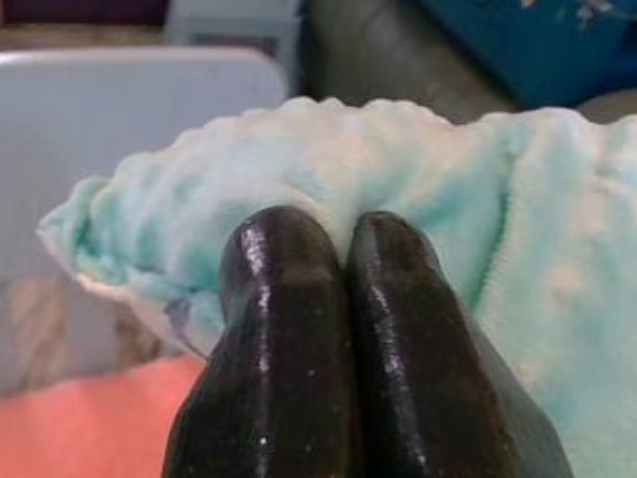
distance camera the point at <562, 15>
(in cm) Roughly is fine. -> 98 cm
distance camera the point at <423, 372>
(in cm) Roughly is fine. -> 7 cm
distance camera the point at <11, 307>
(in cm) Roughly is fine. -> 65 cm
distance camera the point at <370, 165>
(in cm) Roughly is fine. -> 12 cm
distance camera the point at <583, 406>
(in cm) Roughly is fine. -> 10 cm
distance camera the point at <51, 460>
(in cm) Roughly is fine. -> 61 cm
